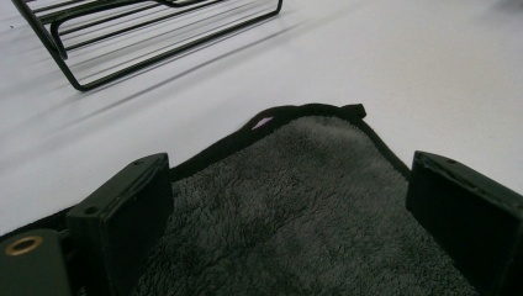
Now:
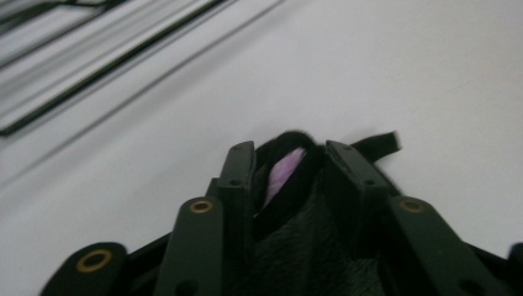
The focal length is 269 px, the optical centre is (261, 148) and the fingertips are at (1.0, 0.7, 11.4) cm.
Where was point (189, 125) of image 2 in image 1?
[216, 95]
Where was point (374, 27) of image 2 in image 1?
[350, 50]
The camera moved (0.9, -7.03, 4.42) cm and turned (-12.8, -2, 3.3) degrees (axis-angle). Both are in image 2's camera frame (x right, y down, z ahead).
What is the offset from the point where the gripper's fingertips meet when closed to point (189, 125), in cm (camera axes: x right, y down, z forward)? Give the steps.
Match in image 1: (216, 95)
Lens distortion: small
Corrected for the turn = (216, 95) rotated by (12.8, 2, -3.3) degrees = (218, 32)
Parallax in y = 32 - 125 = -93 px
Pixels from centre = 32 - 148 = -116 px
Depth = (focal length * move down - pixels from centre * move ahead) / parallax = (269 * (-7.03) - (-116) * 4.42) / (-93) = (-1891.07 - (-512.72)) / (-93) = -1378.35 / (-93) = 14.8 cm
Right of the camera = (x - centre x) * depth / focal length = (189 - 261) * 14.8 / 269 = -4.0 cm
Down from the camera = (y - centre y) * depth / focal length = (125 - 148) * 14.8 / 269 = -1.3 cm
From the fingertips = (right, down, depth) - fingertips = (-4.0, -1.3, 14.8) - (1.0, 0.7, 11.4) = (-5.0, -2.0, 3.4) cm
Between the fingers? no
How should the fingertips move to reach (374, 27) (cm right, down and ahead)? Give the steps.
Match in image 1: (350, 50)
Lens distortion: small
Corrected for the turn = (350, 50) rotated by (12.8, 2, -3.3) degrees = (364, -34)
Parallax in y = -34 - 27 = -61 px
Pixels from centre = -34 - 148 = -182 px
Depth = (focal length * move down - pixels from centre * move ahead) / parallax = (269 * (-7.03) - (-182) * 4.42) / (-61) = (-1891.07 - (-804.44)) / (-61) = -1086.63 / (-61) = 17.8 cm
Right of the camera = (x - centre x) * depth / focal length = (374 - 261) * 17.8 / 269 = 7.5 cm
Down from the camera = (y - centre y) * depth / focal length = (27 - 148) * 17.8 / 269 = -8.0 cm
From the fingertips = (right, down, depth) - fingertips = (7.5, -8.0, 17.8) - (1.0, 0.7, 11.4) = (6.5, -8.7, 6.4) cm
Between the fingers? no
